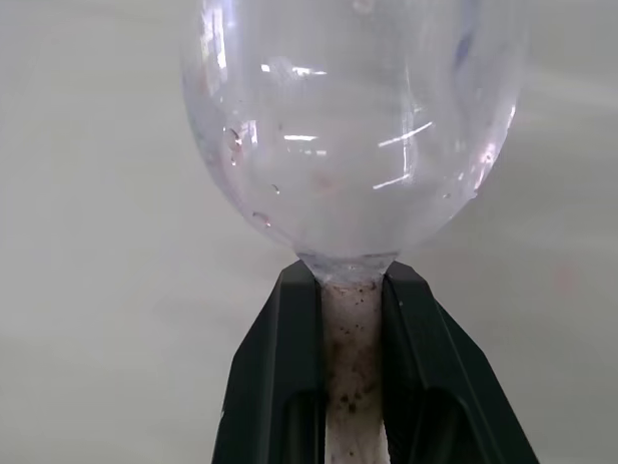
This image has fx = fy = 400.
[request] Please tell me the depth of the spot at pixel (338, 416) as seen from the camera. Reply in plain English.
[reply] Looking through the camera, the spot at pixel (338, 416) is about 71 millimetres away.
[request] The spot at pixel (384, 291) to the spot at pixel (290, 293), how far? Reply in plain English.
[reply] A straight line from the spot at pixel (384, 291) to the spot at pixel (290, 293) would be 18 millimetres long.
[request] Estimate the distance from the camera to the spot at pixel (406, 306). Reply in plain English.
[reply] In this image, the depth of the spot at pixel (406, 306) is roughly 71 millimetres.
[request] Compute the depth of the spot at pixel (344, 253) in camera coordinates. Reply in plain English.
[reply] The z-distance from the camera to the spot at pixel (344, 253) is 82 millimetres.
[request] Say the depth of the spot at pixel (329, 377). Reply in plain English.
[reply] From the lens, the spot at pixel (329, 377) is about 72 millimetres away.
